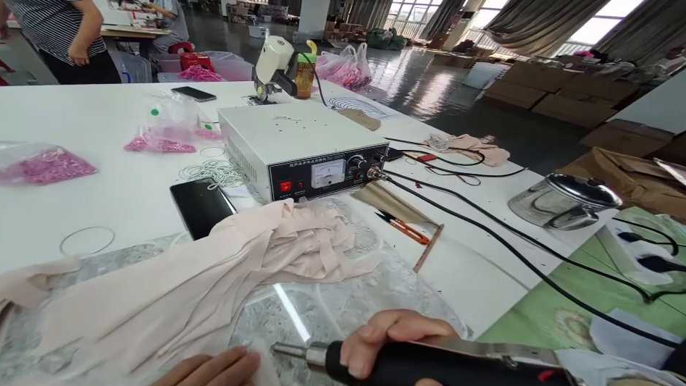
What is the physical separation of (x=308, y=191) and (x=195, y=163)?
0.268m

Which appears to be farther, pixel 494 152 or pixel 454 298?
pixel 494 152

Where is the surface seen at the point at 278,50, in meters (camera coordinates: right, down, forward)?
(-0.175, -0.520, 0.567)

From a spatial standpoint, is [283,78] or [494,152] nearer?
[283,78]

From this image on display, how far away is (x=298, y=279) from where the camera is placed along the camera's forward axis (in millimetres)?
294

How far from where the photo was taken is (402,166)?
625 mm

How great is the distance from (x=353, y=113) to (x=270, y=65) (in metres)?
0.352

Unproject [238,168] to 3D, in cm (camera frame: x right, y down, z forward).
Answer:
(-22.0, -7.0, 45.0)

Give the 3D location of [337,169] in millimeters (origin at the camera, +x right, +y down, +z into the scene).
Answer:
(-10, -55, 404)

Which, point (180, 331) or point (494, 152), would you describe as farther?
point (494, 152)

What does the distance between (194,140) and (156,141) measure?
90 mm

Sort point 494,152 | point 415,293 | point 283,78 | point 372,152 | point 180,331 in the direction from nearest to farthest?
point 180,331
point 415,293
point 372,152
point 283,78
point 494,152

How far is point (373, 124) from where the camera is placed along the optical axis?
0.805 m

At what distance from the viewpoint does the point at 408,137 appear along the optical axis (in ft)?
2.542

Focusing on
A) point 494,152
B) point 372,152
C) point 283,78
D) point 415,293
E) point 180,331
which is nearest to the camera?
point 180,331

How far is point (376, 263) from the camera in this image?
1.184ft

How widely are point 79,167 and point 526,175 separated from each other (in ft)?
3.537

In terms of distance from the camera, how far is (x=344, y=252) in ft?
1.167

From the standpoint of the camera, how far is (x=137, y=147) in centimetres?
41.7

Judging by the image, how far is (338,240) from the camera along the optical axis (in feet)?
1.188

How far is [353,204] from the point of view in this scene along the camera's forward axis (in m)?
0.450

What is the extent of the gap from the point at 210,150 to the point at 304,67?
0.588 meters

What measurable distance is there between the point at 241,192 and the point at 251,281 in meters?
0.211
